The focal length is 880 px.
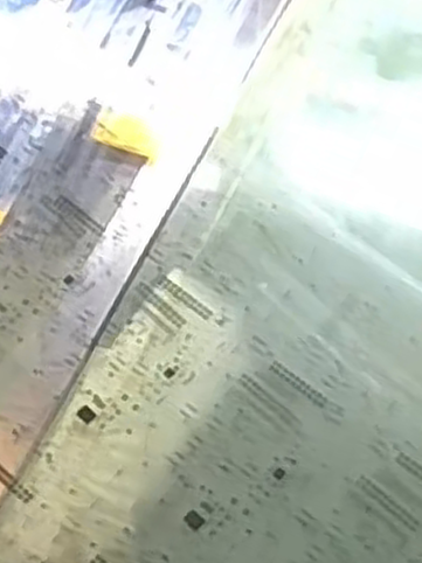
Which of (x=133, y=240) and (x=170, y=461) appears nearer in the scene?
(x=170, y=461)

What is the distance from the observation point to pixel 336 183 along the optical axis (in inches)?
23.95

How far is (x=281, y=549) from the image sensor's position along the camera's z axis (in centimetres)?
47.3

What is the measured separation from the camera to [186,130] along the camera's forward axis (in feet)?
2.021

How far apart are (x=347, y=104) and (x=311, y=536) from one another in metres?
0.316

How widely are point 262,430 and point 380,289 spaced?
11.9 centimetres

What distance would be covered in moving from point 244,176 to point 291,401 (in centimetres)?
16.3

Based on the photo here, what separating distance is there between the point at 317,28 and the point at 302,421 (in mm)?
313

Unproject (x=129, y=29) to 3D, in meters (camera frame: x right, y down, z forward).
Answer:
(-0.059, -0.179, 0.645)

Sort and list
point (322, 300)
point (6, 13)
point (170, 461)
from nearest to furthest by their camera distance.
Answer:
point (170, 461) < point (322, 300) < point (6, 13)

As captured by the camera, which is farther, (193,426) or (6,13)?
(6,13)

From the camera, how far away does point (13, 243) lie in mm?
567

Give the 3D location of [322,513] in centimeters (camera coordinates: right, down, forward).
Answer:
(6.2, 12.9, 48.2)

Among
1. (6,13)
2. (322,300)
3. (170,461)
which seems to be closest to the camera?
(170,461)

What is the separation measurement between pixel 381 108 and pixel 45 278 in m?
0.270

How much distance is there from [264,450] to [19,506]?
14.3 centimetres

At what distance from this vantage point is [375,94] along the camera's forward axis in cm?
64.5

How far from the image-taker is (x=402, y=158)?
2.036ft

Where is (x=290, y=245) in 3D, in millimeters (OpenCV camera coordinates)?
(51, -22, 566)

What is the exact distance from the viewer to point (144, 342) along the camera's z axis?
538mm

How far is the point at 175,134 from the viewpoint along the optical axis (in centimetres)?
61.2

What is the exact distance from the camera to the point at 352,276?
0.556 meters
